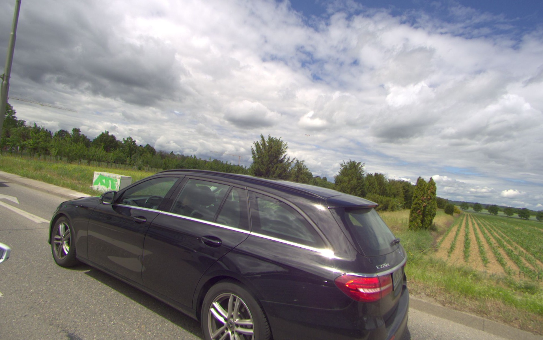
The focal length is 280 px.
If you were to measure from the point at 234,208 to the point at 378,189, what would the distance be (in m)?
39.5

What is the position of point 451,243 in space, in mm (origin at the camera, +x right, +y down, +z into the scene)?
(12975, 4598, 20262)

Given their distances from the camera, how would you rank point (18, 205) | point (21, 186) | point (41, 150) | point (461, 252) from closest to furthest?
point (18, 205)
point (21, 186)
point (461, 252)
point (41, 150)

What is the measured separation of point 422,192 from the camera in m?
19.7

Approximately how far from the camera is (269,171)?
61.0 feet

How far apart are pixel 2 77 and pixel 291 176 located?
18.8 meters

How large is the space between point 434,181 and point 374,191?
18.1 metres

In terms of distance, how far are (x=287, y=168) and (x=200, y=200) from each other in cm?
1636

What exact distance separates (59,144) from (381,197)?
54373 mm

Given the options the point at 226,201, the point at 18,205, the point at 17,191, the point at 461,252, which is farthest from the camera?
the point at 461,252

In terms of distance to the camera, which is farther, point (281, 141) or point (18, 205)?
point (281, 141)

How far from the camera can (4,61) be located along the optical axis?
1679 centimetres

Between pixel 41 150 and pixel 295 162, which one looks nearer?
pixel 295 162

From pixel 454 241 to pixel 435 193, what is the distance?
402 centimetres

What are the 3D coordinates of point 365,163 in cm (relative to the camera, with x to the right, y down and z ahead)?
(1077, -162, 3241)

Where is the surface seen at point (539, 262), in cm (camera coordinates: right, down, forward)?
(1557, 477, 1631)

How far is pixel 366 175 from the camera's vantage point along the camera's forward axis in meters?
39.1

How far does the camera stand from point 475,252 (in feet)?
56.5

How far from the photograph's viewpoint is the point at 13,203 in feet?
24.0

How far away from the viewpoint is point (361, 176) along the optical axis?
107 ft

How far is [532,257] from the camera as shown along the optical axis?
1593 cm

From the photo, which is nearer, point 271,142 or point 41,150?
point 271,142

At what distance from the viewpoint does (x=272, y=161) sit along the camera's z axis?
62.2 feet
